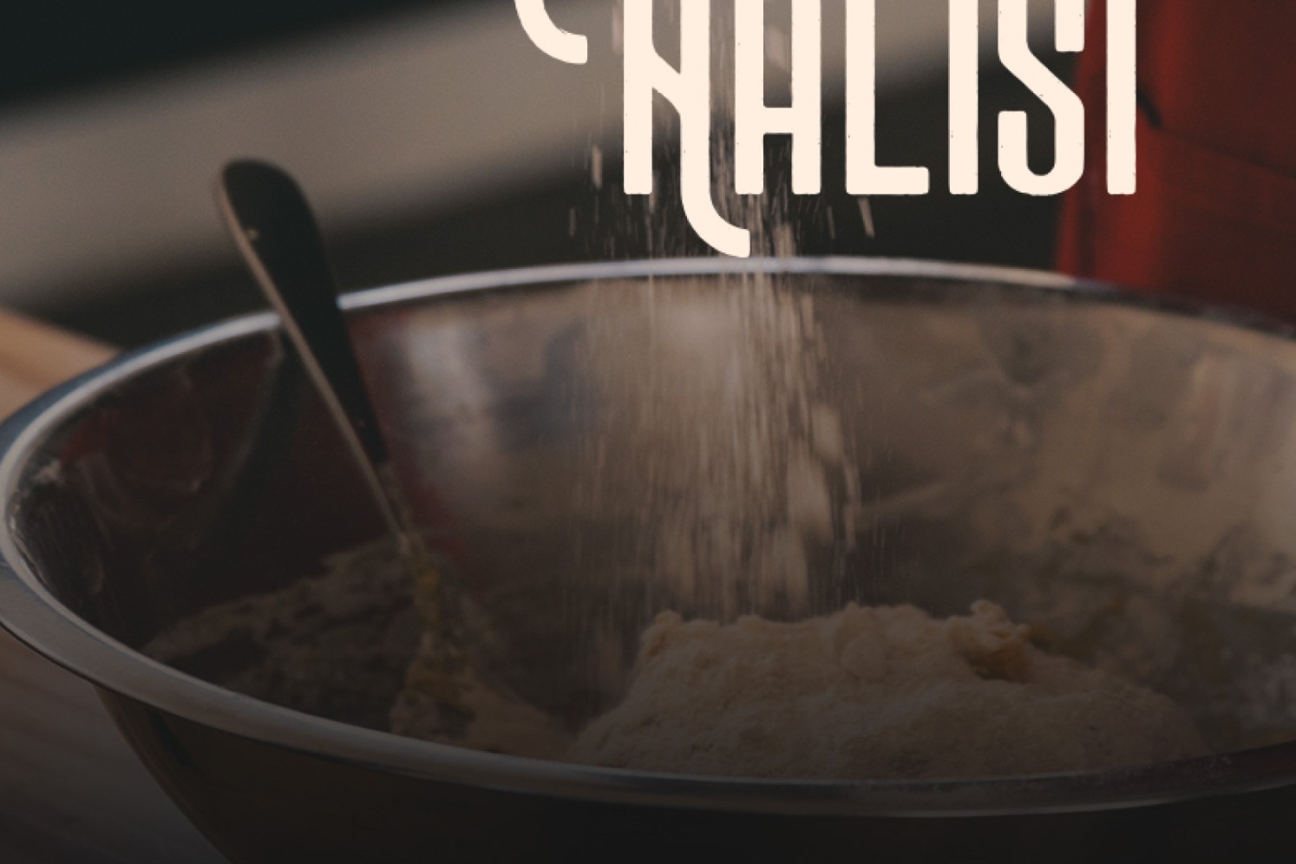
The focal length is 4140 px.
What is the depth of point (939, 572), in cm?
96.0
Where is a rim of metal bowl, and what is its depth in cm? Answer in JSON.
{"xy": [567, 779], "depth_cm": 70.3}
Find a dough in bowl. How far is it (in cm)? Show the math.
Position in the image: (877, 699)
Edge pixels: (596, 718), (1177, 705)
Apparent size = sqrt((1177 - 596)^2 + (718 - 705)^2) = 581 px
Real size: about 11.9 cm
Depth = focal length * real size / apparent size = 4140 * 11.9 / 581 = 84.8 cm
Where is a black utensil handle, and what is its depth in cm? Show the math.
Position in the image: (303, 288)
Edge pixels: (245, 160), (379, 463)
Apparent size = sqrt((379 - 245)^2 + (463 - 160)^2) = 331 px
Real size: about 7.5 cm
Depth = focal length * real size / apparent size = 4140 * 7.5 / 331 = 93.8 cm
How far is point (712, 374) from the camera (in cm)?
95.1
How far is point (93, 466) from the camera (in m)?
0.87
